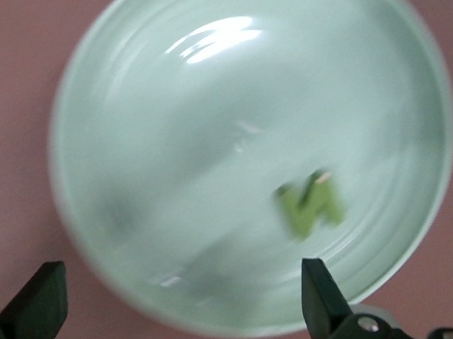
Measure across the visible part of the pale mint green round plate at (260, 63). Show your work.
Actual span ≈ 20.1 cm
Opposite edges: (66, 224), (436, 50)
Apparent span = √((436 − 66)² + (224 − 50)²) = 409 px
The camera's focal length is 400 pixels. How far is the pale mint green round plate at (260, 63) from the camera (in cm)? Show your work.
Distance = focal length × actual span ÷ apparent span = 400 × 20.1 ÷ 409 = 19.7 cm
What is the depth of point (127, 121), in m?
0.21
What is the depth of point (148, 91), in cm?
21.0
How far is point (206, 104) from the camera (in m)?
0.21
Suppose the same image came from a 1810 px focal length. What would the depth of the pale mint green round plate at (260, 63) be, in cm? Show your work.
Distance = focal length × actual span ÷ apparent span = 1810 × 20.1 ÷ 409 = 89.0 cm
